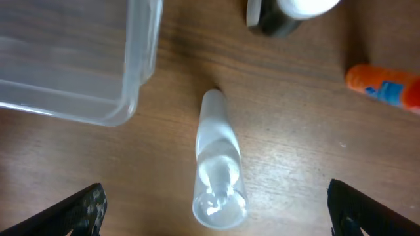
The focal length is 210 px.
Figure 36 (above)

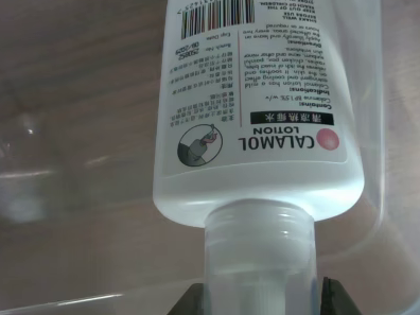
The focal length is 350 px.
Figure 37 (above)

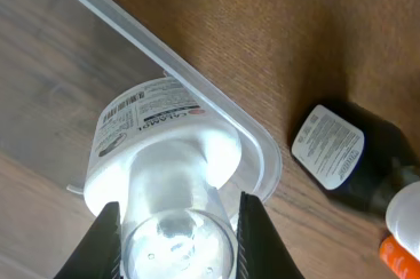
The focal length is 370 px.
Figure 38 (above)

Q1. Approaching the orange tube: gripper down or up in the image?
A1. down

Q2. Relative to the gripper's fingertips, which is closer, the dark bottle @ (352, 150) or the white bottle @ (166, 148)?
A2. white bottle

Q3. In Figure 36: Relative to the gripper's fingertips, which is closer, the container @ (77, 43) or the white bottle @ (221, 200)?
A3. white bottle

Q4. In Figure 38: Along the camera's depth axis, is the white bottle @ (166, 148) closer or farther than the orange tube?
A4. closer

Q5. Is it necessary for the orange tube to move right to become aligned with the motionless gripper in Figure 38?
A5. no

